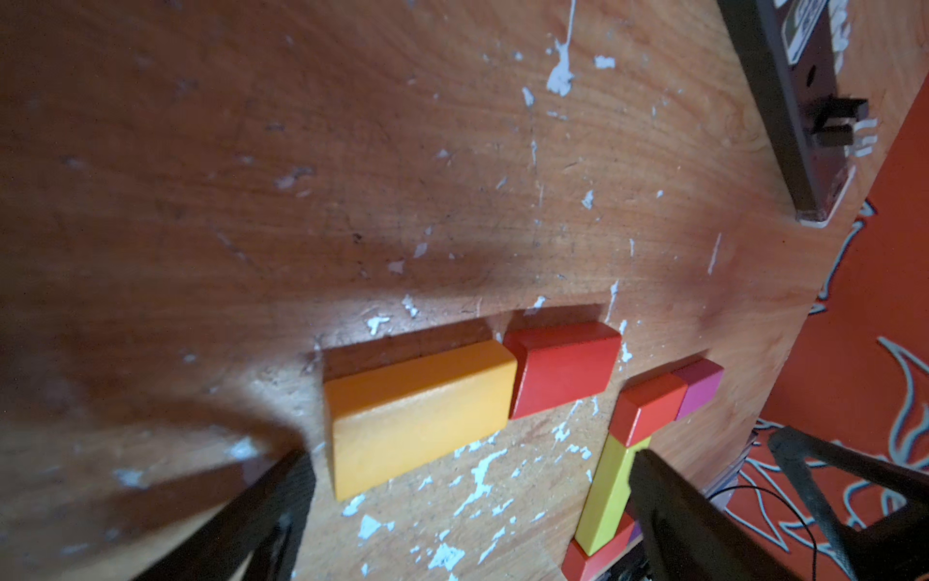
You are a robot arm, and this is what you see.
Straight-line distance, gripper fingertips to the magenta block near column 701, row 374? Answer in centimeters. Number only.
Answer:
22.4
How far off is the red block near column 566, row 358 from whoever took this picture? Answer in centimeters. Number only.
Answer:
12.9
To aim at the red block near column 566, row 358, where should the TCP go, across and up or down? Answer in centimeters. Number only. Positive means right and up.
Answer:
(3.8, 0.5)
How far is the yellow block near column 404, row 412 from me, looking through this camera? Answer in centimeters. Number only.
Answer:
9.0
How far from the tips of my gripper is the orange block near column 646, row 410? Answer in centimeters. Number only.
Answer:
14.7
For alignment with the yellow block near column 404, row 412, how should the TCP move across and up or down in its own frame? Answer in centimeters. Number only. Positive means right and up.
Answer:
(-1.8, 1.7)
